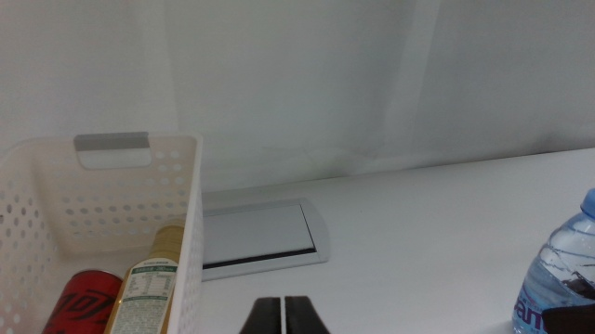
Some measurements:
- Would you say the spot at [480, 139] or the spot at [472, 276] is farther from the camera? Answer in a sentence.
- I think the spot at [480, 139].
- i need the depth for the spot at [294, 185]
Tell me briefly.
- Looks like 55.3 cm.
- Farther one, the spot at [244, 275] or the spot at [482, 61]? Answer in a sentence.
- The spot at [482, 61] is further.
